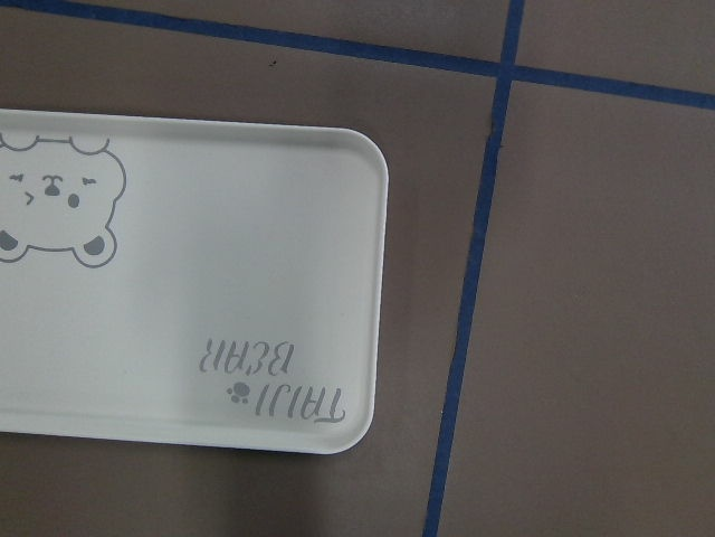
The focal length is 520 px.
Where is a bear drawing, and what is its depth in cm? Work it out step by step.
Pixel: (50, 201)
Opposite edges: (58, 250), (64, 139)
Span in the image = √((64 - 58)² + (250 - 139)²) = 111 px
Real span ≈ 7.8 cm
Depth = focal length · real span / span in the image = 520 · 7.8 / 111 = 36.5 cm
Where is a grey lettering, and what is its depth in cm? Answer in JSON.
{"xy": [274, 398], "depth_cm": 36.8}
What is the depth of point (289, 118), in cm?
35.8
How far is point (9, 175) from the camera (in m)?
0.361
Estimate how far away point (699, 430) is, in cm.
36.8
